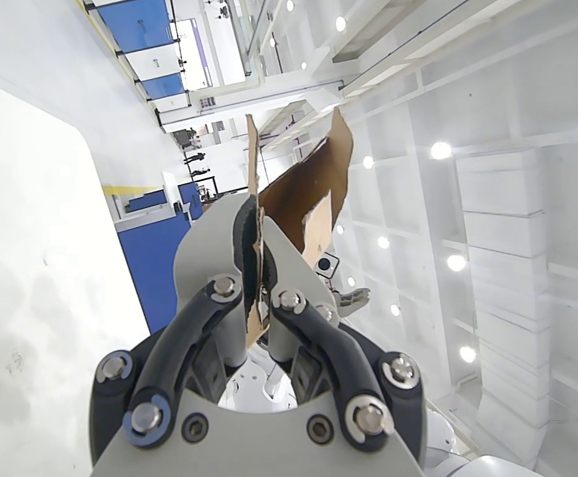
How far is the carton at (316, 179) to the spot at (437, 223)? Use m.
5.62
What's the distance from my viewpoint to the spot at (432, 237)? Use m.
5.23
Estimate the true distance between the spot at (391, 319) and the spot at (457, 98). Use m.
4.60
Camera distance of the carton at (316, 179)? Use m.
0.16
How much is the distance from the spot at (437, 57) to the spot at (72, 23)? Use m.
4.79
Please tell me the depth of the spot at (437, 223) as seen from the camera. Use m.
5.20
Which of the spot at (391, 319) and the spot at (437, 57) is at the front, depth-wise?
spot at (437, 57)
